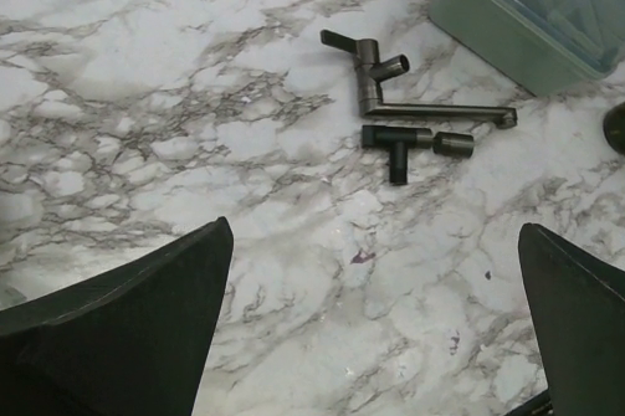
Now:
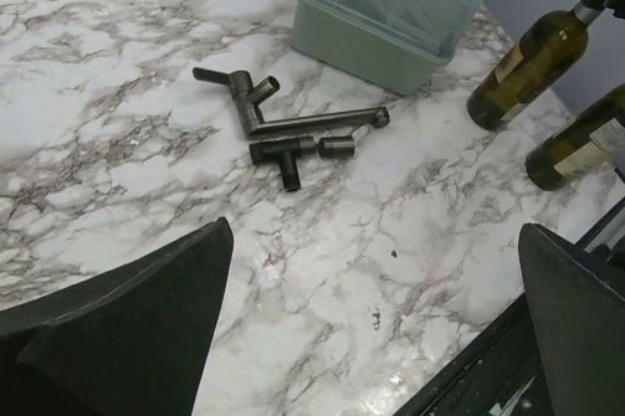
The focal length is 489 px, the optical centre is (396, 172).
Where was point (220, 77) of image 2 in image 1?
[347, 43]
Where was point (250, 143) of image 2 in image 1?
[364, 123]
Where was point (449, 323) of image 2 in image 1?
[528, 363]
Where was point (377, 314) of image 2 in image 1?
[456, 338]
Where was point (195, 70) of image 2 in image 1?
[324, 32]
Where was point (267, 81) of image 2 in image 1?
[398, 59]
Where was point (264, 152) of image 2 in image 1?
[376, 137]
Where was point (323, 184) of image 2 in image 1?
[430, 183]
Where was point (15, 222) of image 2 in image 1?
[119, 166]
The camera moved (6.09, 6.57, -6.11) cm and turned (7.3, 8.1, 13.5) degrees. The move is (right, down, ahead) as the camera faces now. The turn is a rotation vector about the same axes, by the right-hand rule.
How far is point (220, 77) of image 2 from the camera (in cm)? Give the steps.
Same point in image 1: (347, 43)
Lens distortion: small
Corrected for the turn = (347, 43) rotated by (-7.3, -8.1, -13.5) degrees = (256, 128)
Parallax in y = 128 - 77 = 51 px
Pixels from centre = 128 - 172 = -44 px
Depth = (focal length * move down - pixels from centre * move ahead) / parallax = (489 * 6.57 - (-44) * (-6.11)) / 51 = (3212.73 - 268.84) / 51 = 2943.89 / 51 = 57.7 cm
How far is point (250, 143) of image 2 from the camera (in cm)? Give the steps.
Same point in image 1: (364, 123)
Lens distortion: small
Corrected for the turn = (364, 123) rotated by (-7.3, -8.1, -13.5) degrees = (291, 202)
Parallax in y = 202 - 143 = 59 px
Pixels from centre = 202 - 172 = 30 px
Depth = (focal length * move down - pixels from centre * move ahead) / parallax = (489 * 6.57 - 30 * (-6.11)) / 59 = (3212.73 - (-183.3)) / 59 = 3396.03 / 59 = 57.6 cm
